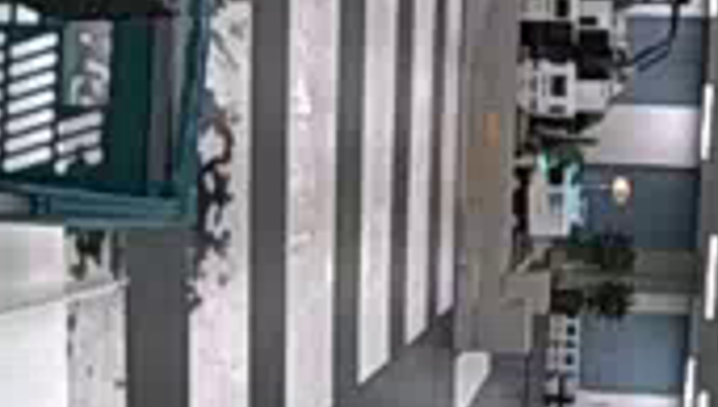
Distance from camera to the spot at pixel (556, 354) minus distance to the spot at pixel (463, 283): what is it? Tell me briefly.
6.15 metres behind.
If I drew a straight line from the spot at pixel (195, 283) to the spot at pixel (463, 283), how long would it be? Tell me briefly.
Around 4.26 metres, point to point.
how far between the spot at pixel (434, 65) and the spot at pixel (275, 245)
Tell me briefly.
approx 2.64 metres
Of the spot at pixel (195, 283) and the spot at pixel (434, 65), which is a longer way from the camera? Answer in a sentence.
The spot at pixel (434, 65) is deeper.
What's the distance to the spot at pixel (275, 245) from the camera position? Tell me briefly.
3.09 metres.
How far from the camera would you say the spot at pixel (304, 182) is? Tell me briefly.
Approximately 3.33 metres.
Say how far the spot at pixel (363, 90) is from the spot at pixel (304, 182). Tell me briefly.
About 0.84 metres, straight-line.
